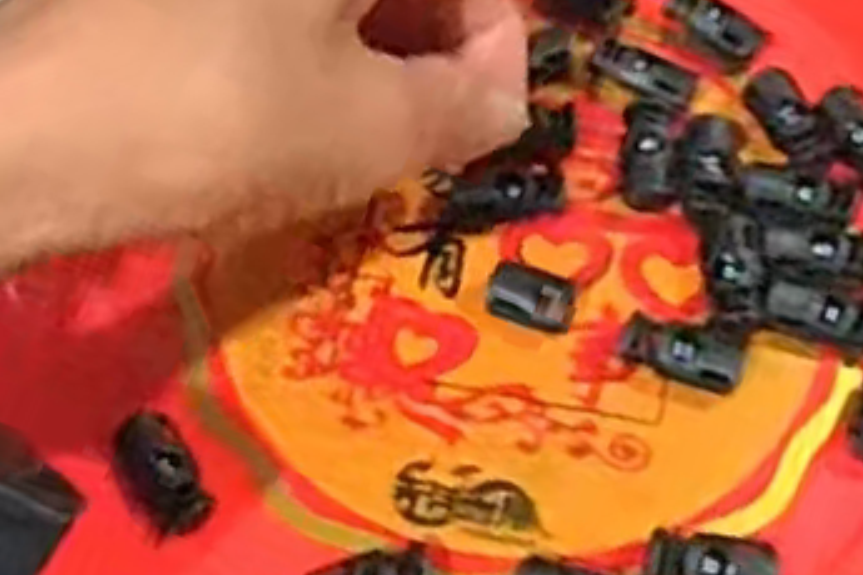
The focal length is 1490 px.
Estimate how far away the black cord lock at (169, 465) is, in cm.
32.0
